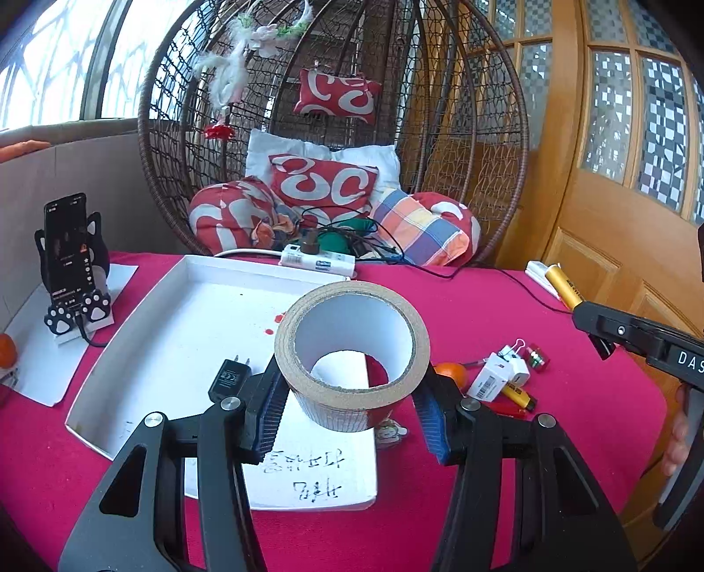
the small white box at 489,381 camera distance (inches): 10.1
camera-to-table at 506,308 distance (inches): 18.7
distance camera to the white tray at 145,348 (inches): 9.4
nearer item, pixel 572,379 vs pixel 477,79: pixel 572,379
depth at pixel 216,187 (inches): 19.6
